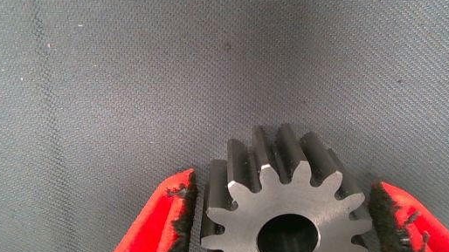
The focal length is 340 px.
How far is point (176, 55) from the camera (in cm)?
9.2
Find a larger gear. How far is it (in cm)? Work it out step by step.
Location: (281, 194)
Endpoints: (203, 212), (368, 217)
Span in the image = √((368 − 203)² + (217 − 212)²) = 165 px
True span ≈ 4.0 cm
Distance = focal length × true span / span in the image = 340 × 4.0 / 165 = 8.2 cm
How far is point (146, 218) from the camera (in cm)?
7.3
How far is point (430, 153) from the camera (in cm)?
10.9
